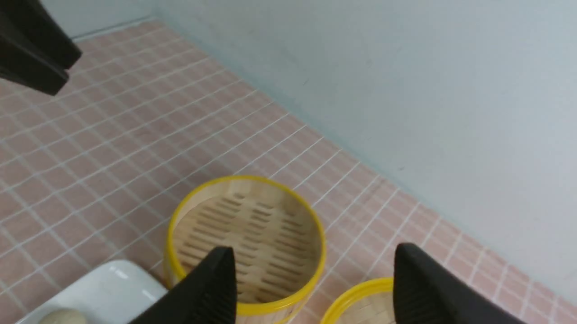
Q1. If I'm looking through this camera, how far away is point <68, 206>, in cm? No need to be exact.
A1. Approx. 62 cm

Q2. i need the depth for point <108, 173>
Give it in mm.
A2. Approx. 686 mm

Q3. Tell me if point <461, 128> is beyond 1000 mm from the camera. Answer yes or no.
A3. No

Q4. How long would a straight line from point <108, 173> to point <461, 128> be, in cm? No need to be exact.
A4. Approx. 60 cm

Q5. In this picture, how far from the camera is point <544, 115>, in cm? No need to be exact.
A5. Approx. 62 cm

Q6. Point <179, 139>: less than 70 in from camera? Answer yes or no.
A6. Yes

